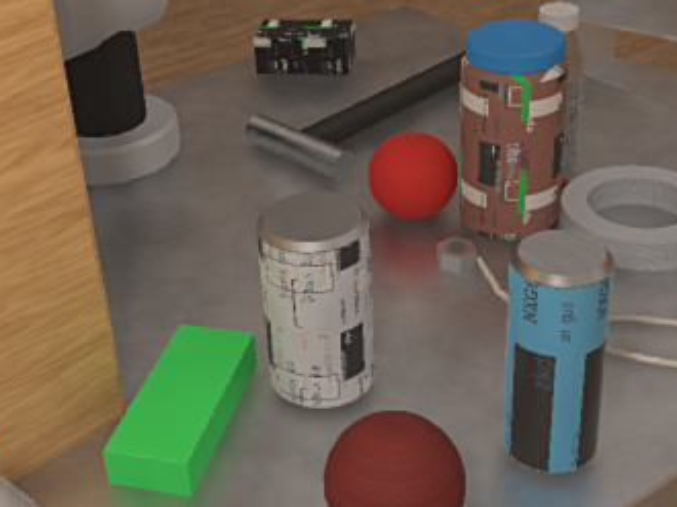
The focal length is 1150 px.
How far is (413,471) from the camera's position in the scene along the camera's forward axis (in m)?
0.571

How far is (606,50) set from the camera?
2.313 meters

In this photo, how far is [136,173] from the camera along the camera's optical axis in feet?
3.183

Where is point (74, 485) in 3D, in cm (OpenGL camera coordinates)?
(-15.4, -13.5, -66.5)

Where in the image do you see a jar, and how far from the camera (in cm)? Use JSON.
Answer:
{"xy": [511, 128], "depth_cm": 80.9}

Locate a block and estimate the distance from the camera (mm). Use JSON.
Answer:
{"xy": [181, 411], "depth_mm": 677}

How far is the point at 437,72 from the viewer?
107.8cm

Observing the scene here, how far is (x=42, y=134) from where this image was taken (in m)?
0.596

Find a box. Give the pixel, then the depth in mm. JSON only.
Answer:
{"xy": [304, 46], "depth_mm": 1132}

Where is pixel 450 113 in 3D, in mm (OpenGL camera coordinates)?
(102, 128, -1056)

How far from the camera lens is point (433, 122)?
1.043 m

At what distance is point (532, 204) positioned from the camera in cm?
84.4

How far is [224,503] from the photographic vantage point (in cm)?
64.8
